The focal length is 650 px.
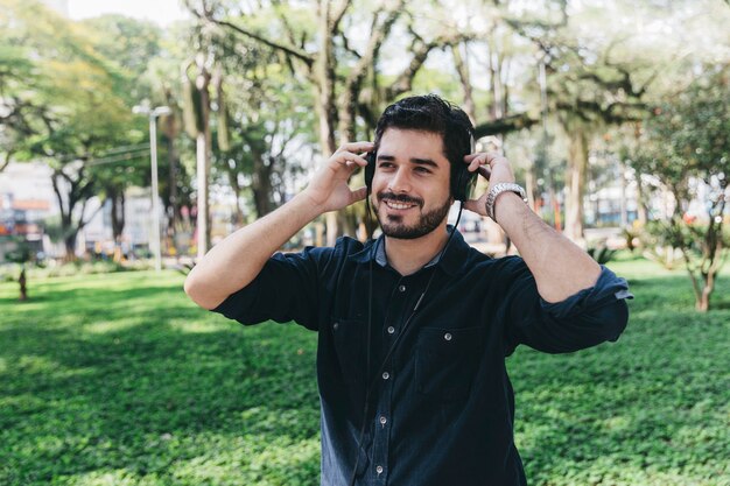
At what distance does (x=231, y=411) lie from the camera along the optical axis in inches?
212

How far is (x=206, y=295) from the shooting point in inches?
66.1

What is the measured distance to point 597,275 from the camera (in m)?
1.43

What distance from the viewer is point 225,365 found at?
7094mm

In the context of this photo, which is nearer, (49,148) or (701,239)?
(701,239)

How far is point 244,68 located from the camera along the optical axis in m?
14.3

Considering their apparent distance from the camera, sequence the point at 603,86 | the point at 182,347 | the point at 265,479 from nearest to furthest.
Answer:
the point at 265,479 → the point at 182,347 → the point at 603,86

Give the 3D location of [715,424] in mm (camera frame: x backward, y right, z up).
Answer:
(-4430, 2393, -1242)

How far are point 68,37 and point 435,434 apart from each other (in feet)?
76.2

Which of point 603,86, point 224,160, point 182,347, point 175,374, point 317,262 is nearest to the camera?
point 317,262

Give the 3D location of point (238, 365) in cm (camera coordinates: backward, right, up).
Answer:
(-706, -138, -133)

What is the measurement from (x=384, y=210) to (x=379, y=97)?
1164cm

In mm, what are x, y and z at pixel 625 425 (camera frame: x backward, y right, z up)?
(-4543, 1825, -1282)

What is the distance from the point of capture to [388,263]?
5.63 ft

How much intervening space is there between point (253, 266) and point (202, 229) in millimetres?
18910

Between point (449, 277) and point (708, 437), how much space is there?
136 inches

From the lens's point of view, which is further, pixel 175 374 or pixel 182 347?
pixel 182 347

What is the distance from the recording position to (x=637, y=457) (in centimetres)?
395

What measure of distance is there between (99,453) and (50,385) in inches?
96.6

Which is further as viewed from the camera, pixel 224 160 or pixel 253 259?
pixel 224 160

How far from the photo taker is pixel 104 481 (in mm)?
3969

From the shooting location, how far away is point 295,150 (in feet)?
106

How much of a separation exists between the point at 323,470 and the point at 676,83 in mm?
15746
